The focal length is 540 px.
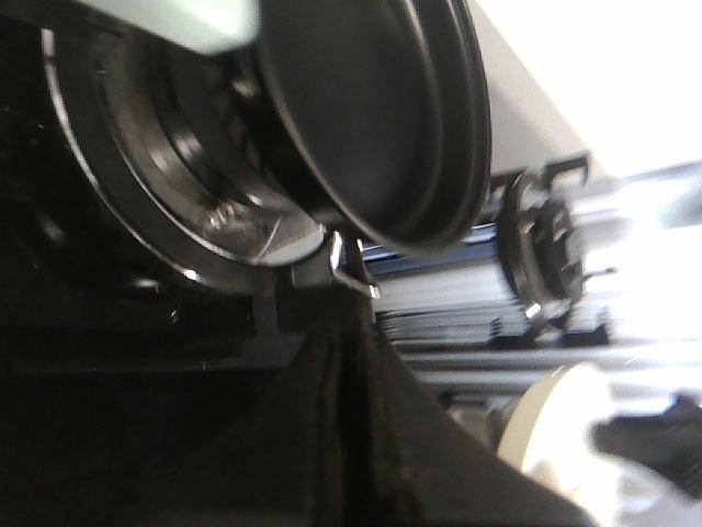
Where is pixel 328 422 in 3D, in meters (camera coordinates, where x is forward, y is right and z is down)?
(0.081, -0.004, 0.028)

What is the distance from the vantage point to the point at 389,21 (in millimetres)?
272

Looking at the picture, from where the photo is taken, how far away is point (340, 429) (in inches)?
3.70

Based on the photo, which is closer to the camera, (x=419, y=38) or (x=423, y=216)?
(x=423, y=216)

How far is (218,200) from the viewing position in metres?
0.222

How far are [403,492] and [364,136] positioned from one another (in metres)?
0.199

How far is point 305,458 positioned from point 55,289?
144mm

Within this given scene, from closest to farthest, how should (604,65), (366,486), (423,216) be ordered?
1. (366,486)
2. (423,216)
3. (604,65)

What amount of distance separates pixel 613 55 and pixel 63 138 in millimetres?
725

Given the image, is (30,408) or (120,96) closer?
(30,408)

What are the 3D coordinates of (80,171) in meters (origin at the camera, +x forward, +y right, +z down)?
(0.186, -0.093, -0.023)

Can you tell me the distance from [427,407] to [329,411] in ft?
0.050

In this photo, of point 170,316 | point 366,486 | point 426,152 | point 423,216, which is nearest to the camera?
point 366,486

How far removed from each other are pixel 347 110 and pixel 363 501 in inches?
7.49

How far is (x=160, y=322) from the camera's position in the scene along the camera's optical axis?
0.204 meters

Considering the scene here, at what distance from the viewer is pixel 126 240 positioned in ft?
0.649

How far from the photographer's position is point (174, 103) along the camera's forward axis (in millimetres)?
201

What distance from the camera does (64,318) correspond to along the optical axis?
17.6 cm

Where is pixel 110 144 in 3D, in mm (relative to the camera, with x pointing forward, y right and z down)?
(191, -85, -33)

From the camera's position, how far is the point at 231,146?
206 millimetres

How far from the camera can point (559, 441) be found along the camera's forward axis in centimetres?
34.1

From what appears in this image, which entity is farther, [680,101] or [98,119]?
[680,101]

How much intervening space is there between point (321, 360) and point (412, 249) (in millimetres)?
107
